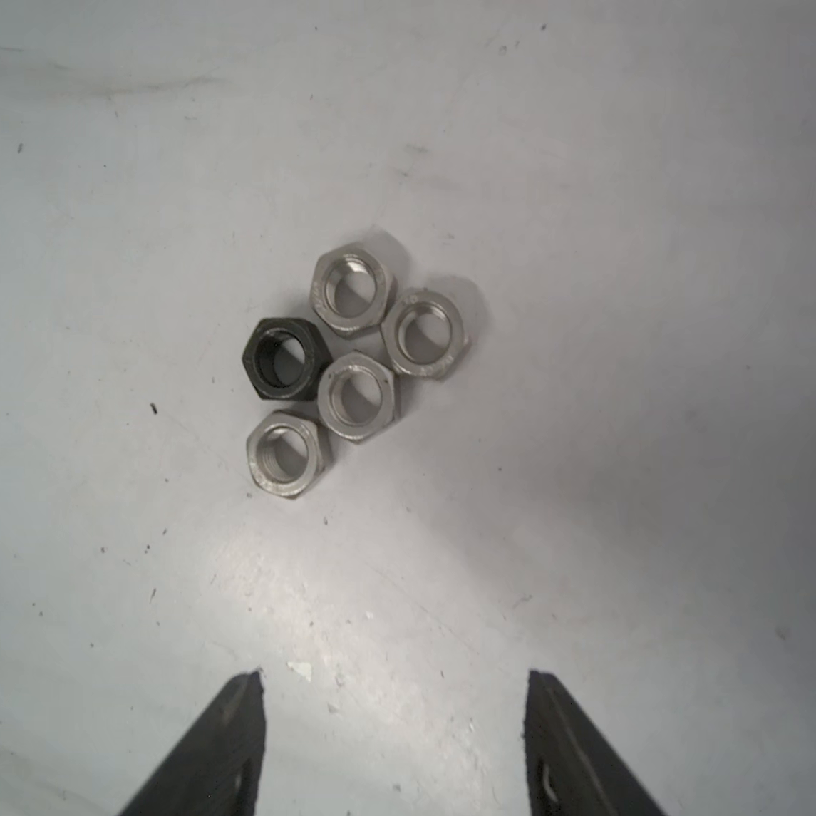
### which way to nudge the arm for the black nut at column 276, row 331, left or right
Left.

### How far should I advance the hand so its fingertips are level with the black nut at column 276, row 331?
About 7.7 centimeters.

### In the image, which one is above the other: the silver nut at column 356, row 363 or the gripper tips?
The silver nut at column 356, row 363.

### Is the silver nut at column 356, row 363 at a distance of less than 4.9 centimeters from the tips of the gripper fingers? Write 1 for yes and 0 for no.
0

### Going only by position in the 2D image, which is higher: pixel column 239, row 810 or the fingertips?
The fingertips.

